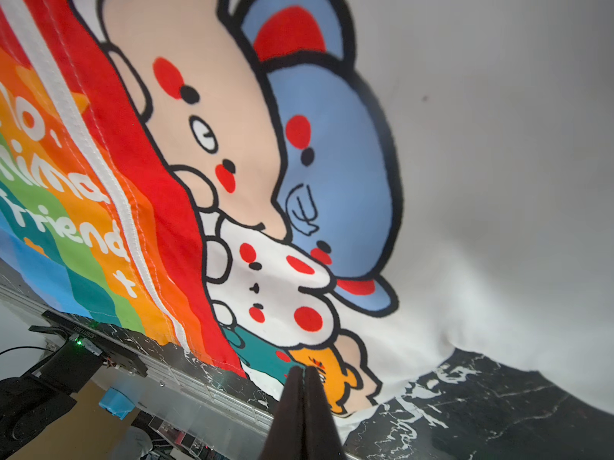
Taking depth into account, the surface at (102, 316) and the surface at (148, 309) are nine centimetres apart.
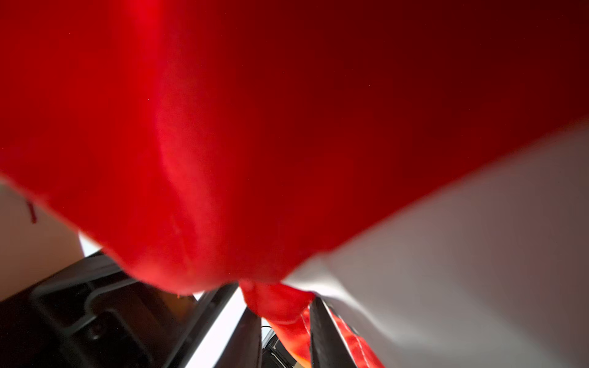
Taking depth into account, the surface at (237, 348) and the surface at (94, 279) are five centimetres apart.
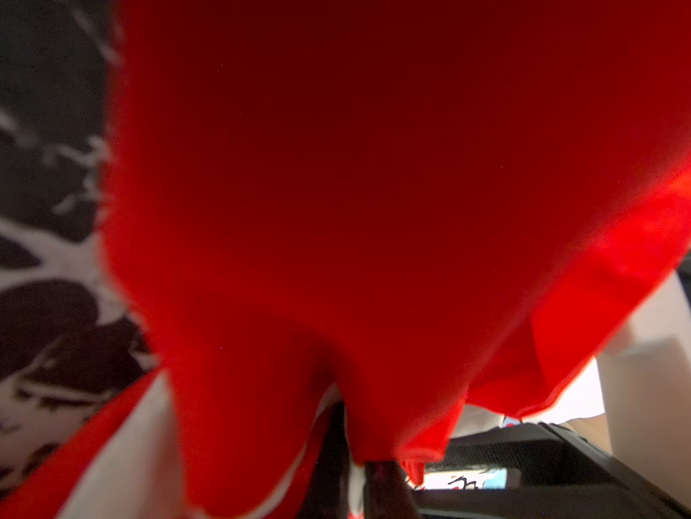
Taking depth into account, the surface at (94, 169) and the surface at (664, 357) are fourteen centimetres apart.
